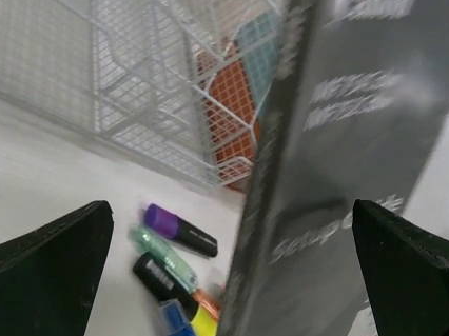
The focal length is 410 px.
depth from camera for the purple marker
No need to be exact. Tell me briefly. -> Somewhere near 39 centimeters.
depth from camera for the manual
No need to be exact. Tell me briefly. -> Somewhere near 11 centimeters.
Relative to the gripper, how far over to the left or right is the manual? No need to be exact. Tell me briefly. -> 4 centimeters right or so.
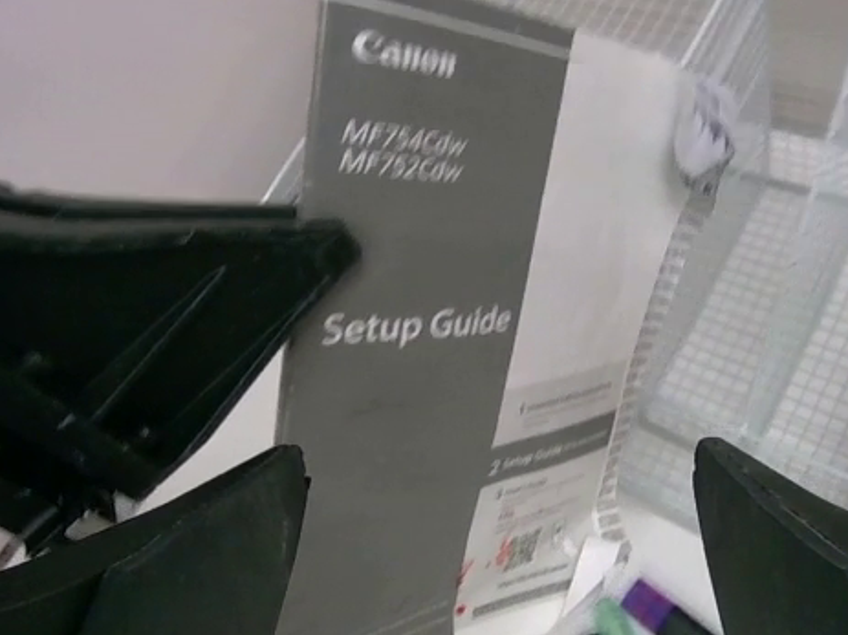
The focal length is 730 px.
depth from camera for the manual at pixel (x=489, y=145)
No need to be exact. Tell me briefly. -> Somewhere near 22 centimeters.
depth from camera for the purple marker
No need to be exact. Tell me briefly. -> Somewhere near 52 centimeters.
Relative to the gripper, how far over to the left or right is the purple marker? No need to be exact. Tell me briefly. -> 9 centimeters right or so.
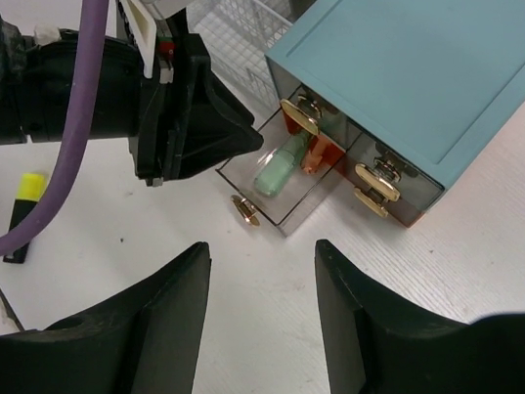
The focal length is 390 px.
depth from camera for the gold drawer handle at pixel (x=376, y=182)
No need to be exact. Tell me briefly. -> Somewhere near 29 centimeters.
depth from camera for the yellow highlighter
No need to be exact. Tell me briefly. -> Somewhere near 45 centimeters.
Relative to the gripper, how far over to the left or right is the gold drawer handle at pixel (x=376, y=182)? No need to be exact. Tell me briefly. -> 8 centimeters right or so.
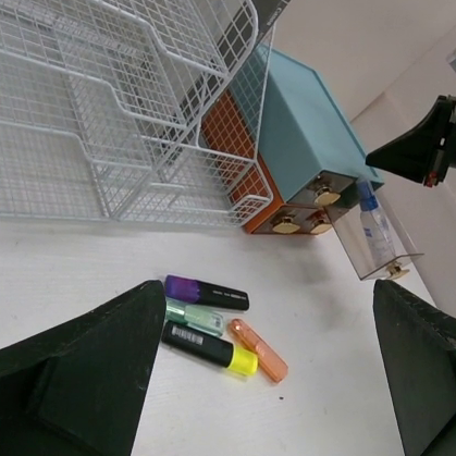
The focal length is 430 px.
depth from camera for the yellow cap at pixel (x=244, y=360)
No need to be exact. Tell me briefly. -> Somewhere near 44 centimeters.
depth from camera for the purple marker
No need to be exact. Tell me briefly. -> Somewhere near 44 centimeters.
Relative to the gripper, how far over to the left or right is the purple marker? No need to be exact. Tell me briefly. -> 9 centimeters left or so.
